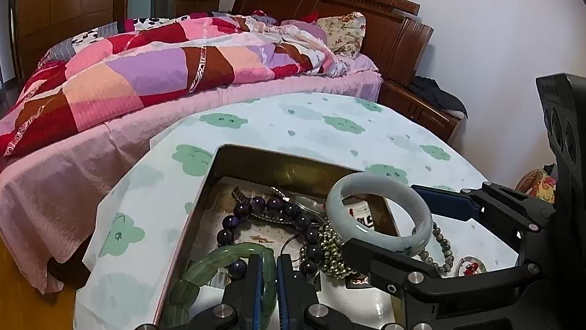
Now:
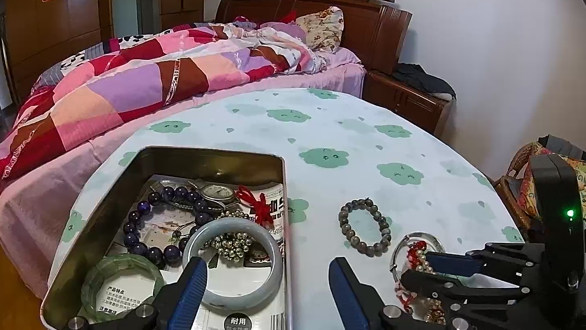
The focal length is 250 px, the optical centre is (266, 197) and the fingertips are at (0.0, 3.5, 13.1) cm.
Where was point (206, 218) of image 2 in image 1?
[316, 235]
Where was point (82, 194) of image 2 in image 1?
[127, 192]
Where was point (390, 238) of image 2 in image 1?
[453, 260]
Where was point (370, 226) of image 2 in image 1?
[434, 247]
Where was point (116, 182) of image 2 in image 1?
[204, 183]
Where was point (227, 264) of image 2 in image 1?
[332, 283]
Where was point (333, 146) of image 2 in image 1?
[391, 163]
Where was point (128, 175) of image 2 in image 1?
[210, 176]
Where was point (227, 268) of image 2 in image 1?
[334, 287]
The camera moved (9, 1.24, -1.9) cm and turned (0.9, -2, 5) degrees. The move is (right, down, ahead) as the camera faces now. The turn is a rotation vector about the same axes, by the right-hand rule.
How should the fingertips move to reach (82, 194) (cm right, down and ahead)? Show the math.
Same point in image 1: (127, 192)
Lens distortion: too large to triangulate
Depth by eye ≈ 22.9 cm
Right of the camera ≈ -21.2 cm
Down from the camera ≈ -0.3 cm
From the fingertips = (right, down, depth) - fingertips = (-21.2, -0.3, 22.9) - (0.0, 3.5, 13.1) = (-21.2, -3.8, 9.8) cm
Between the fingers? no
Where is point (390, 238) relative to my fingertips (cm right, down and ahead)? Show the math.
Same point in image 1: (453, 260)
Lens distortion: too large to triangulate
Depth by eye ≈ 21.2 cm
Right of the camera ≈ 11.6 cm
Down from the camera ≈ 3.9 cm
From the fingertips = (right, down, depth) - fingertips = (11.6, 3.9, 21.2) - (0.0, 3.5, 13.1) = (11.6, 0.4, 8.1) cm
Between the fingers? no
